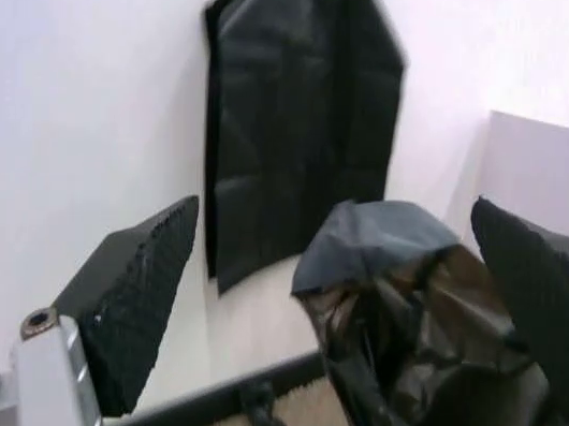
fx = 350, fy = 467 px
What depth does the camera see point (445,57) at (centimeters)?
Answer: Around 64.0 centimeters
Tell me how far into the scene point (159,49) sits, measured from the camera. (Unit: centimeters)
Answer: Around 40.0 centimeters
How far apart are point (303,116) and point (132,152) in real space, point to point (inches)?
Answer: Around 8.5 inches
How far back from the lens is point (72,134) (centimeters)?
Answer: Around 38.0 centimeters
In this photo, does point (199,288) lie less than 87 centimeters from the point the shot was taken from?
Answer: Yes
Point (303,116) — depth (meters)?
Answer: Around 0.473 meters
